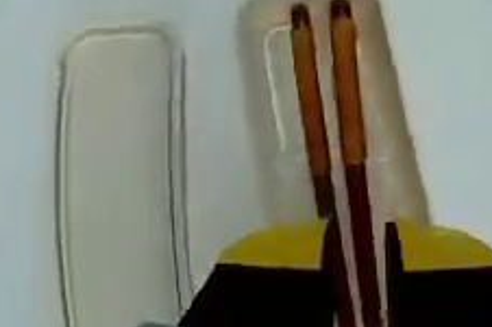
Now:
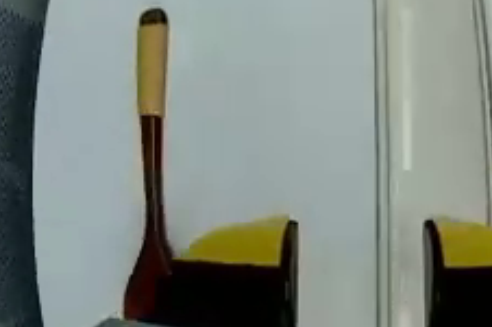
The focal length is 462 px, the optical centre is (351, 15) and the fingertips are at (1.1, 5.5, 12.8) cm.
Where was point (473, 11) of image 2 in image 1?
[168, 74]
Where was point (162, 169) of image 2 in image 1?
out of view
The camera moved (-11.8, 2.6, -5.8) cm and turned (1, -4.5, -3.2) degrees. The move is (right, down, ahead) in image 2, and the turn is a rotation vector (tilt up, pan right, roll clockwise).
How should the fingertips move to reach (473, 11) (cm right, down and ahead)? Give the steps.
Same point in image 1: (168, 74)
Lens distortion: significant, but it mostly cancels in the depth
Corrected for the turn = (168, 74) rotated by (-1, 4.5, 3.2) degrees = (205, 71)
Parallax in x = 205 - 473 = -268 px
Pixels from centre = 205 - 351 = -146 px
Depth = (focal length · move right - pixels from centre · move ahead) / parallax = (462 · (-11.8) - (-146) · (-5.8)) / (-268) = (-5451.6 - 846.8) / (-268) = -6298.4 / (-268) = 23.5 cm
Right of the camera = (x - centre x) · depth / focal length = (473 - 351) · 23.5 / 462 = 6.2 cm
Down from the camera = (y - centre y) · depth / focal length = (11 - 15) · 23.5 / 462 = -0.2 cm
Offset = (right, down, depth) - fingertips = (6.2, -0.2, 23.5) - (1.1, 5.5, 12.8) = (5.1, -5.7, 10.7) cm
Would the fingertips close on that exact spot? no
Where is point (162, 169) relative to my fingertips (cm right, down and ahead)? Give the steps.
Same point in image 1: out of view, so can't triangulate
Depth by eye ≈ 19.3 cm
Right of the camera ≈ -8.8 cm
Down from the camera ≈ 7.1 cm
Offset = (right, down, depth) - fingertips = (-8.8, 7.1, 19.3) - (1.1, 5.5, 12.8) = (-9.9, 1.6, 6.5) cm
Would the fingertips close on that exact spot? no
